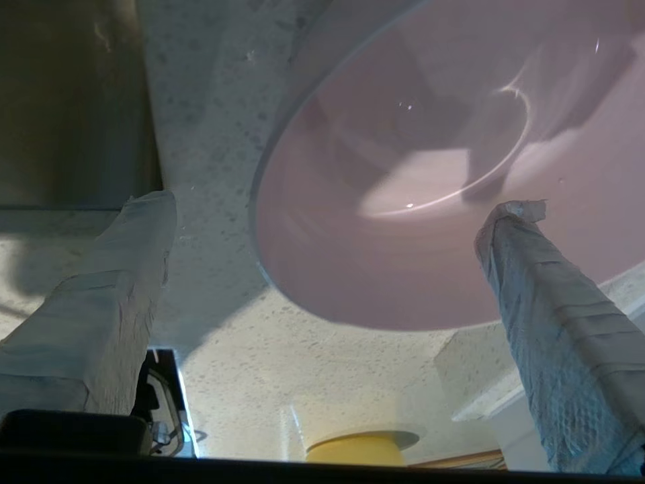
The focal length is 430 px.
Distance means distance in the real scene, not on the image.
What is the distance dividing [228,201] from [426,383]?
9.33 inches

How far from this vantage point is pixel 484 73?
141 millimetres

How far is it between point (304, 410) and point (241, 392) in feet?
0.223

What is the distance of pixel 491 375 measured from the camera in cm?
25.0

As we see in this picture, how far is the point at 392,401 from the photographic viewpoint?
1.152 ft

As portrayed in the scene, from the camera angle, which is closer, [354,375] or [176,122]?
[176,122]

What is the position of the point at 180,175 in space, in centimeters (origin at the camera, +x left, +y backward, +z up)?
(4.9, -14.7, 2.3)

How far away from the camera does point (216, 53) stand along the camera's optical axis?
0.390 feet

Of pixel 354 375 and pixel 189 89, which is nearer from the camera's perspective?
pixel 189 89

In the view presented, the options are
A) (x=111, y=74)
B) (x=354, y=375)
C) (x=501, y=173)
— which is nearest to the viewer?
(x=111, y=74)

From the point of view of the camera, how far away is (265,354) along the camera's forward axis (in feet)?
0.838

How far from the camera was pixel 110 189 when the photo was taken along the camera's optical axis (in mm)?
149

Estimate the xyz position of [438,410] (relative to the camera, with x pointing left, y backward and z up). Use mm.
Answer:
(-99, -385, -146)

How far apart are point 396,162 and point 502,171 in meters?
0.042

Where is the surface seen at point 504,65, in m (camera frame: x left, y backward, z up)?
(-0.056, -0.140, 0.055)

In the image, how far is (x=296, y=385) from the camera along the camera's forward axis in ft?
0.985

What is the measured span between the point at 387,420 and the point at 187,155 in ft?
1.067

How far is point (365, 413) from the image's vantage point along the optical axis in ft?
1.205

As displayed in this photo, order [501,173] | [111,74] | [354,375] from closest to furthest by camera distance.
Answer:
1. [111,74]
2. [501,173]
3. [354,375]

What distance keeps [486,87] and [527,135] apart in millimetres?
28

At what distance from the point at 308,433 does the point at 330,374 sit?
13.4 cm

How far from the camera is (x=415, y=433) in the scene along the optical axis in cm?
43.0
